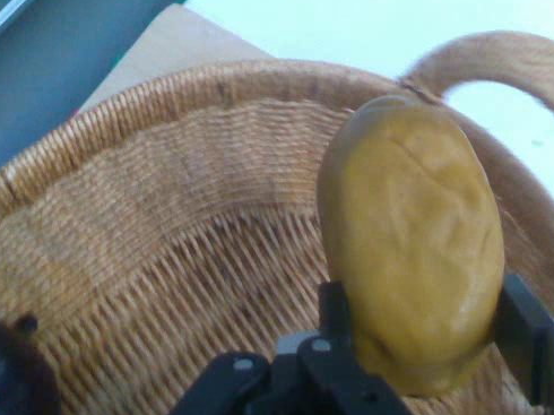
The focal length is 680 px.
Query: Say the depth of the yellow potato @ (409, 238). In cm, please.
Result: 16.3
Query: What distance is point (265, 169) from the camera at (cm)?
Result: 34.1
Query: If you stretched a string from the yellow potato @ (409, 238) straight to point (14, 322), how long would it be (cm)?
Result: 21.8
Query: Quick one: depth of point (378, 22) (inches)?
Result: 15.5
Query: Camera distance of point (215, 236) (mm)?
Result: 341
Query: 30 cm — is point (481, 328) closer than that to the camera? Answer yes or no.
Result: Yes.
